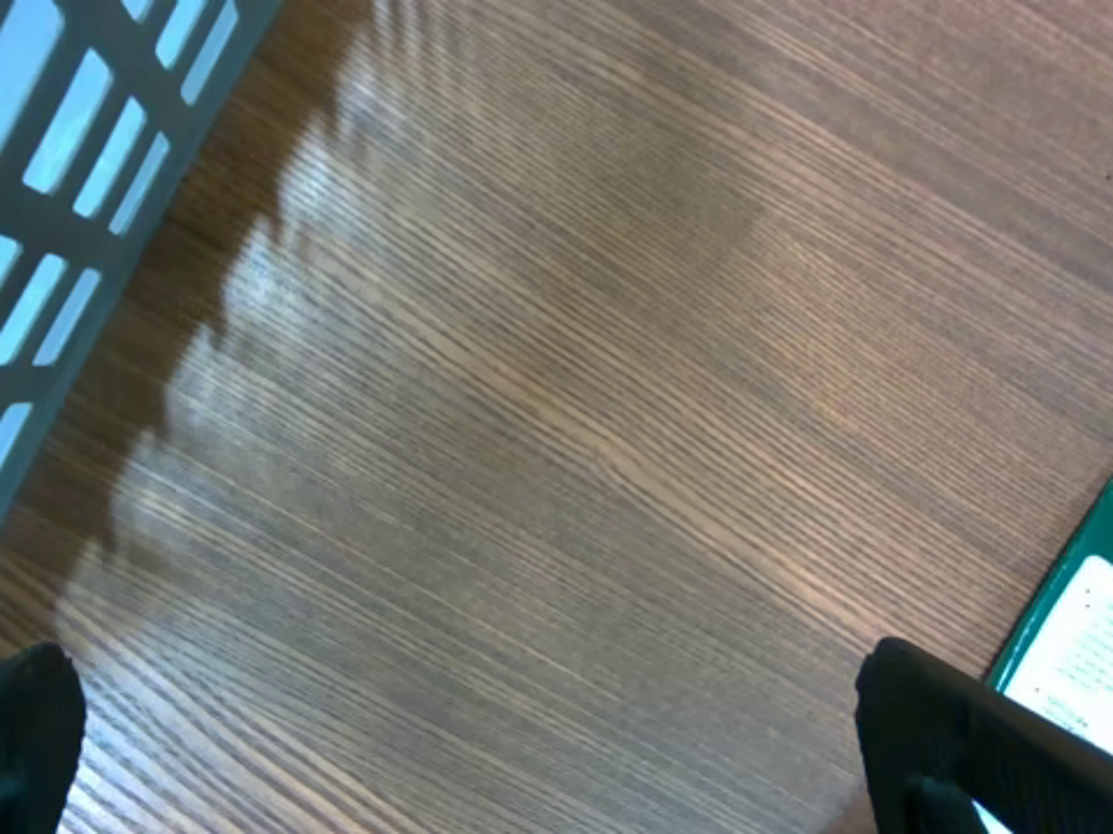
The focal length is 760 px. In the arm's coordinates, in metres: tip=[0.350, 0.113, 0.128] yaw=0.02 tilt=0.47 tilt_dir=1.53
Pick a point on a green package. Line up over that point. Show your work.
Green package: pixel (1104, 663)
Spot straight below the gripper: (458, 531)
Error right in the image: about 0.205 m
Error up in the image: about -0.040 m
Image right, in the arm's axes = (cos(yaw), sin(yaw)) = (cos(0.02), sin(0.02)) = (1.000, 0.020)
Image up, in the arm's axes = (-sin(yaw), cos(yaw)) = (-0.020, 1.000)
Move = error right * image right + error up * image up = 0.205 * (1.000, 0.020) + (-0.040) * (-0.020, 1.000) = (0.206, -0.036) m
Goal = tip + move = (0.350, 0.113) + (0.206, -0.036) = (0.556, 0.077) m
Distance to move = sqrt(0.206^2 + (-0.036)^2) = 0.209 m
Lined up before moving (within 0.02 m)? 0.209 >= 0.02, so no
